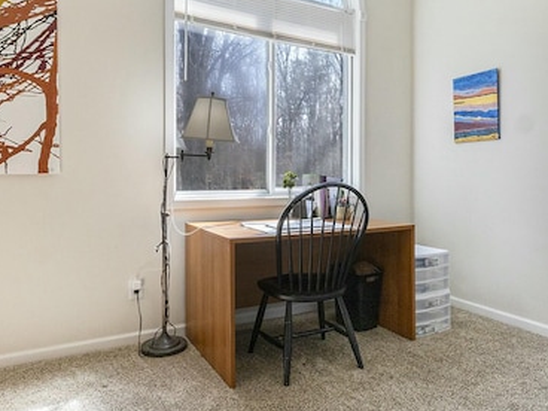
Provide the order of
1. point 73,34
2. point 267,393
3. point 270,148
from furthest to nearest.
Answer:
point 270,148 > point 73,34 > point 267,393

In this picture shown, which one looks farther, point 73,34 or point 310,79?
point 310,79

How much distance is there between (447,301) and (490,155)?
1033 millimetres

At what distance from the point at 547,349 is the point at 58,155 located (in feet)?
9.49

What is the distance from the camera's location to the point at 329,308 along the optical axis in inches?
135

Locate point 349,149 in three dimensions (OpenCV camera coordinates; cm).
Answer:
(59, -43, 361)

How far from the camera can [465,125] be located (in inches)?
129

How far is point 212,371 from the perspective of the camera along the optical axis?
2476 mm

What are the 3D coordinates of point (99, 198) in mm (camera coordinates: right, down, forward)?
(-962, -42, 2780)

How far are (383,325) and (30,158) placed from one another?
225cm

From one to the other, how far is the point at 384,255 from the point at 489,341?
795 mm

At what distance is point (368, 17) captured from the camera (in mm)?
3539

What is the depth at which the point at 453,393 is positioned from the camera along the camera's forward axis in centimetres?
210

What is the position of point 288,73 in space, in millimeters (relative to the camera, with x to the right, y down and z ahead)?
(110, -946, 3385)

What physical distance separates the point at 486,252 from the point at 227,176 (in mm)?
1860

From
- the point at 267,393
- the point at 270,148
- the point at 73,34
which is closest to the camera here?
the point at 267,393

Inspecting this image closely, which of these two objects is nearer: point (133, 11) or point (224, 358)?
point (224, 358)

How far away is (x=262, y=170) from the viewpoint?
3340 mm

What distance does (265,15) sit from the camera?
320 cm

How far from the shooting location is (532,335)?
111 inches

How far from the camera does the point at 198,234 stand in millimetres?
2762

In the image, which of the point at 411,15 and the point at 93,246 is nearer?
the point at 93,246

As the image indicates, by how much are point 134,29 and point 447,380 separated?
2.53m
